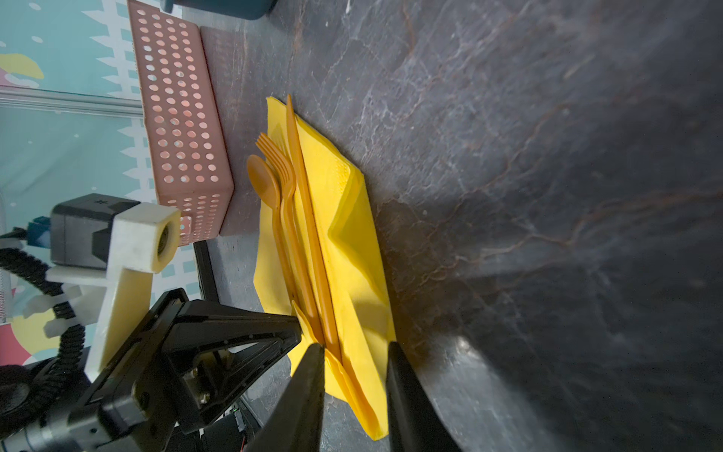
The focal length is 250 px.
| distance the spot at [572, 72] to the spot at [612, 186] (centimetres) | 2.8 |
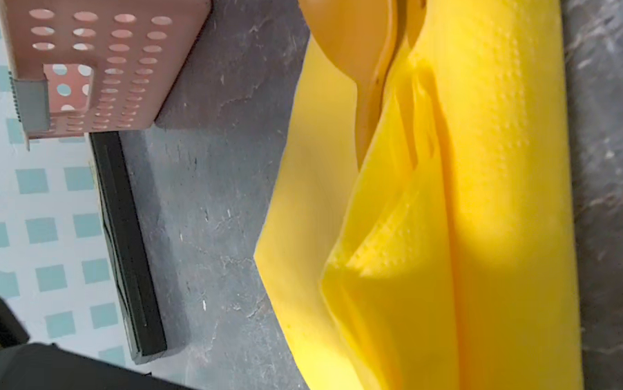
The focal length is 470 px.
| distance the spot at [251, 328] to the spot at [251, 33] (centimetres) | 14.5 |
